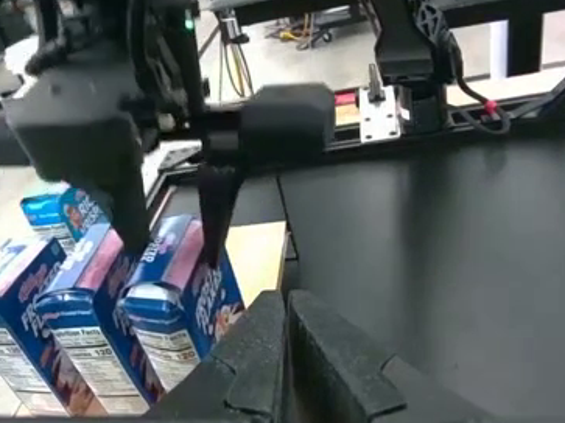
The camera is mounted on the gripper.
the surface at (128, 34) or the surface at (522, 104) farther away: the surface at (522, 104)
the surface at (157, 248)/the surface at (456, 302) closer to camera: the surface at (157, 248)
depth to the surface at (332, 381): 71 millimetres
